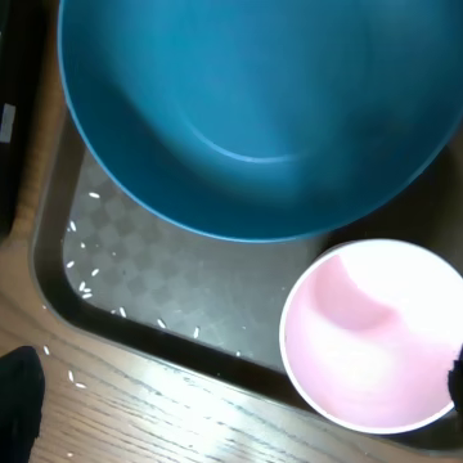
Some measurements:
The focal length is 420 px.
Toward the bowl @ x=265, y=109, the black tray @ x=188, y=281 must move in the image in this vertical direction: up.
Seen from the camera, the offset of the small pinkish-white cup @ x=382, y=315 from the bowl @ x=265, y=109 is 2.6 in to the right, 4.7 in down and 0.2 in back.
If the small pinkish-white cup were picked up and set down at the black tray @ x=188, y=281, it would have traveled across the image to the left.
